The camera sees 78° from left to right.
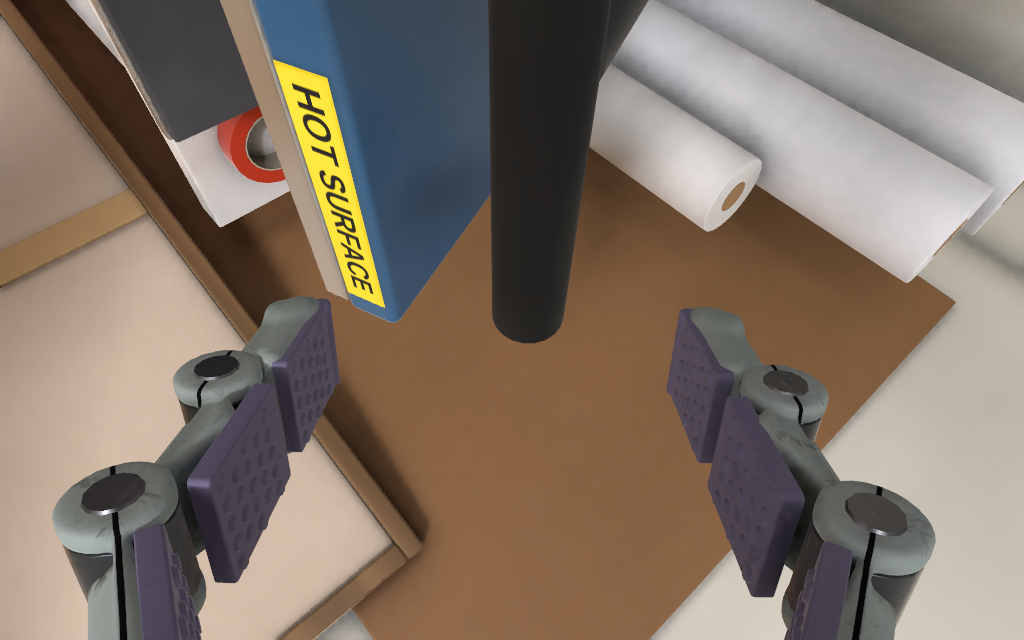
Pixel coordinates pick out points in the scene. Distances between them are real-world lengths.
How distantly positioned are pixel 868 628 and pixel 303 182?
9.80 inches

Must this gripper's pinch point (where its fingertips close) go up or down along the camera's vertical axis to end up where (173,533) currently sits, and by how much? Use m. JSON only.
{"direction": "down", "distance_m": 0.019}

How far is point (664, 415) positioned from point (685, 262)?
0.553 ft

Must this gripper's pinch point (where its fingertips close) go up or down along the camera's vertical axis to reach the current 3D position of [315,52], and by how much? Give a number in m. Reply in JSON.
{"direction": "up", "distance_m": 0.096}

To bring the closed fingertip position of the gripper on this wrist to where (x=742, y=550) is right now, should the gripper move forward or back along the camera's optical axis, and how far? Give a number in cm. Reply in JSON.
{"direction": "back", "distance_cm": 3.4}

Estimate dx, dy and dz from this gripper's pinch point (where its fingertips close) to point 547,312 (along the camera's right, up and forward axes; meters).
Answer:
(0.016, 0.014, 0.119)

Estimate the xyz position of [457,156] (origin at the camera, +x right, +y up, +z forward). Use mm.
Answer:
(-27, 81, 315)

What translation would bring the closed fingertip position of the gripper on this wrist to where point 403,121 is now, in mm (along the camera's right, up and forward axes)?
(-41, 91, 115)

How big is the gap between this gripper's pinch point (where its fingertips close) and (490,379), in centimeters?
41.3

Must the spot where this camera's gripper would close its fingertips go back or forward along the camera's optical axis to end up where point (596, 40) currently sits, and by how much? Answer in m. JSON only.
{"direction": "forward", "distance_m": 0.024}

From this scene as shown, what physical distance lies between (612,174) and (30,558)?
23.39 inches

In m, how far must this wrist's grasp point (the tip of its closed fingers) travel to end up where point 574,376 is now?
0.421

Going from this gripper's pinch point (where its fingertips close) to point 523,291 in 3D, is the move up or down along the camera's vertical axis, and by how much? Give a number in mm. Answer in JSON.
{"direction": "up", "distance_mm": 22}

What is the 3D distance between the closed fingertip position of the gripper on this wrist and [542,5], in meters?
0.087

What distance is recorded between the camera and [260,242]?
620 millimetres

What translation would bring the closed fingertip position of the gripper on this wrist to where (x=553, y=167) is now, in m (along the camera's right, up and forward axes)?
(0.015, 0.057, 0.053)

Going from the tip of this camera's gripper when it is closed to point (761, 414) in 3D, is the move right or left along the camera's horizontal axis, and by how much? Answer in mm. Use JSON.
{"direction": "right", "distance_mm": 45}

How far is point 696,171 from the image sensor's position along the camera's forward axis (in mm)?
504

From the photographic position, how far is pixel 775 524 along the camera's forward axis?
0.094 metres

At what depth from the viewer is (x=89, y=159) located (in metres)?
0.553
